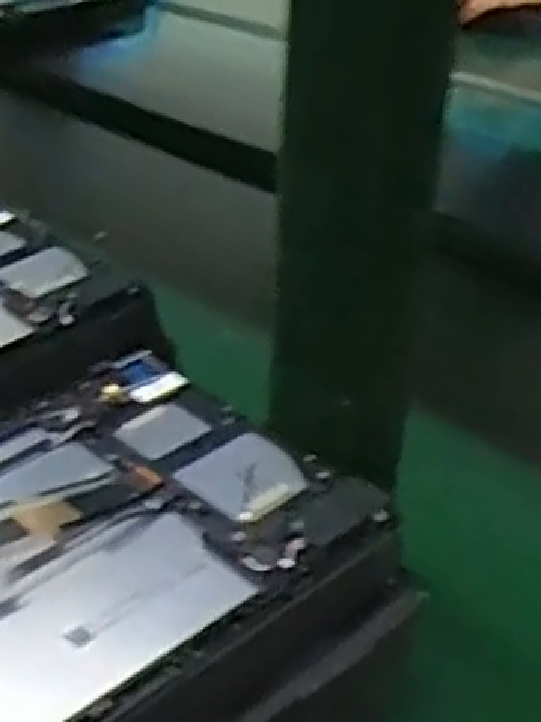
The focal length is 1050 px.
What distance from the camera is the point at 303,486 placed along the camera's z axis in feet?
1.285

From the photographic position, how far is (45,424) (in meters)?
0.422

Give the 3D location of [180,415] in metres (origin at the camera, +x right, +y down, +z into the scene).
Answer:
(-0.038, 0.023, 0.429)

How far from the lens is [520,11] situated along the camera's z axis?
1.285 metres

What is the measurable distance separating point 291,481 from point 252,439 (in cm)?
2.9

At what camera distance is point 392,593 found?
382 millimetres

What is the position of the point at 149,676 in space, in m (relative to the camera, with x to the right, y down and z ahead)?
(-0.037, 0.096, 0.311)

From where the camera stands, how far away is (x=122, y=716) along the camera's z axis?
0.994 feet

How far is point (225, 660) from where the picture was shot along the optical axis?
32.6 centimetres

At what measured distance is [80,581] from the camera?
34.6cm

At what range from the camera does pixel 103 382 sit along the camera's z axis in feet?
1.463

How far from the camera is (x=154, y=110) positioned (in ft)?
6.406

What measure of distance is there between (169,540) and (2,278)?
0.214m

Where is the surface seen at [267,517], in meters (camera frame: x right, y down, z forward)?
(-0.002, 0.057, 0.373)
